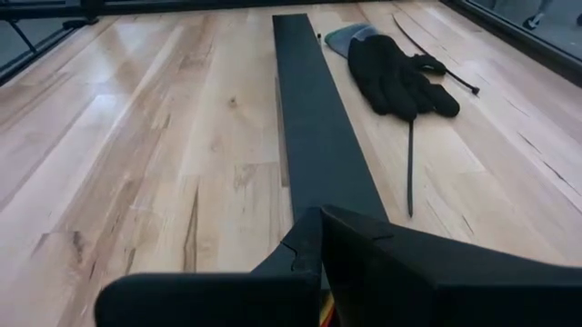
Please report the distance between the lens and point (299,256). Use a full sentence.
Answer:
The distance from the camera to point (299,256) comes out to 0.06 m.
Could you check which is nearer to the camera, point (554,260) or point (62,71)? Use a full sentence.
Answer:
Between point (554,260) and point (62,71), the one closer to the camera is point (554,260).
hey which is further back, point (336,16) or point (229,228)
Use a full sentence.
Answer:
Between point (336,16) and point (229,228), the more distant from the lens is point (336,16).
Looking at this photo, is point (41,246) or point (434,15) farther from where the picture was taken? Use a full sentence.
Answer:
Between point (41,246) and point (434,15), the greater distance from the camera belongs to point (434,15).
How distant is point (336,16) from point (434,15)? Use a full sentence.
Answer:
A straight line from point (434,15) to point (336,16) would be 0.18 m long.
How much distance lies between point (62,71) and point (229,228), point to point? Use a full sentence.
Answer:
The distance of point (62,71) from point (229,228) is about 0.39 m.
